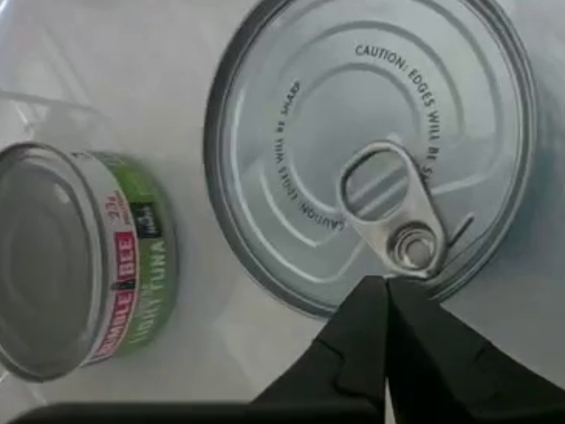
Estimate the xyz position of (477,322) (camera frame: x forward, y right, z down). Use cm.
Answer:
(12.8, 5.2, 2.9)

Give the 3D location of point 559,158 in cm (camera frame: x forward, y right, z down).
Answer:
(11.5, 6.8, -1.3)

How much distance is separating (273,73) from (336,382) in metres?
0.082

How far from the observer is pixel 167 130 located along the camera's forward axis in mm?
191

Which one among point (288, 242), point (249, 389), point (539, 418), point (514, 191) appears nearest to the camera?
point (539, 418)

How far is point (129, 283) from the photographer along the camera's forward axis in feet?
0.590

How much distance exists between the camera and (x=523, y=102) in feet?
0.311

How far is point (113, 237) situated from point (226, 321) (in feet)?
0.155

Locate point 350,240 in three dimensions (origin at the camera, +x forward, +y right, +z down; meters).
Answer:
(0.114, 0.016, 0.007)

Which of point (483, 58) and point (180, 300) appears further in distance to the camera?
point (180, 300)

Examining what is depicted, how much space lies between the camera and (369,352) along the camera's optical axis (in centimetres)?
6.9

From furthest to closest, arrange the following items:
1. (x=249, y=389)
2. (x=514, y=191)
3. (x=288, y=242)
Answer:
(x=249, y=389)
(x=288, y=242)
(x=514, y=191)

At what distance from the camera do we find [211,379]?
0.596ft

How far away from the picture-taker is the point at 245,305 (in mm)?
172

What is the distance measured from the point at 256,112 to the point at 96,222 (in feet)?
0.250

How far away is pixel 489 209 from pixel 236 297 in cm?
10.0

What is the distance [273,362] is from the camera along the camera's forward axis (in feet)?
0.545

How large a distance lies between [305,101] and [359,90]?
14 mm

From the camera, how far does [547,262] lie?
117 millimetres

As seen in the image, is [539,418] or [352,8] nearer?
[539,418]

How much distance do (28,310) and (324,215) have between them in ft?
0.405

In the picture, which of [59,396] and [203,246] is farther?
[59,396]

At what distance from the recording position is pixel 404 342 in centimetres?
8.1
